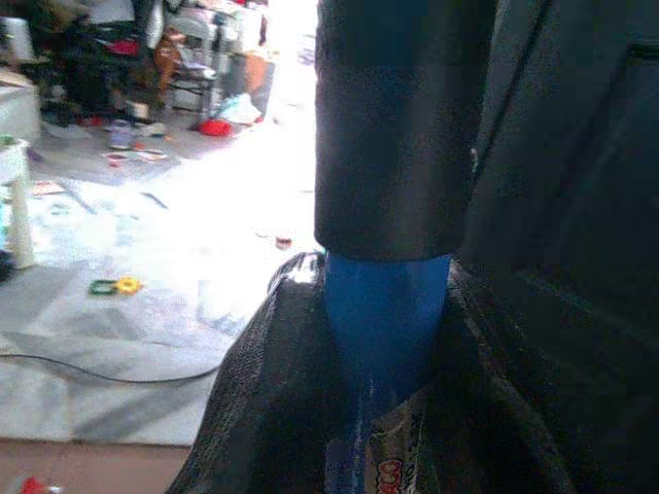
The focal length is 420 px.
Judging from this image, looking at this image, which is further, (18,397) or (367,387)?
(18,397)

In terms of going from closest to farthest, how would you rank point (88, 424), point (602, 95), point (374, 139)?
1. point (374, 139)
2. point (602, 95)
3. point (88, 424)

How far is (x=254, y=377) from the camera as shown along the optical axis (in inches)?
2.33

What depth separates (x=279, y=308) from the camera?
0.07 meters

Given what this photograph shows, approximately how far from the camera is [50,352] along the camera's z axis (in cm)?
106.6

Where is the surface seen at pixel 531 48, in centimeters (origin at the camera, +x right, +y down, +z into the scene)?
(29.5, -28.3, 62.0)

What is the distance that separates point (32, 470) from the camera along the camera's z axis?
2.710 ft

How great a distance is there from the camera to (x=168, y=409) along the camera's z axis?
39.38 inches

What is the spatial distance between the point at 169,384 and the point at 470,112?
1154mm

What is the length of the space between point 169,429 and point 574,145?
97.7 centimetres

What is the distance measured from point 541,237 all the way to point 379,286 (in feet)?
2.26

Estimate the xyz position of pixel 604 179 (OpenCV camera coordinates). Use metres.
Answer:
(0.384, -0.087, 0.592)

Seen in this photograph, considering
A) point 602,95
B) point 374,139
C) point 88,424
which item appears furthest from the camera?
point 88,424

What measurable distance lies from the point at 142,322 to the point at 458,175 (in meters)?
1.32

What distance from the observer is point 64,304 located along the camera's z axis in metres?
1.23

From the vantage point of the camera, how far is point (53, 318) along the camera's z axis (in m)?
1.17

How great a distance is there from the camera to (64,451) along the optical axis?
86.7cm

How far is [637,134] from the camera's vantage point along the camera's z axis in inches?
21.95

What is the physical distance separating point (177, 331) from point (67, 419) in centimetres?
35.5

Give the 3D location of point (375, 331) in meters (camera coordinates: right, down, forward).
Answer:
(0.007, 0.014, 0.065)

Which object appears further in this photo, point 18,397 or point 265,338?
point 18,397

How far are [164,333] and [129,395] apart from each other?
0.744ft

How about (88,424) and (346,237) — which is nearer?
(346,237)
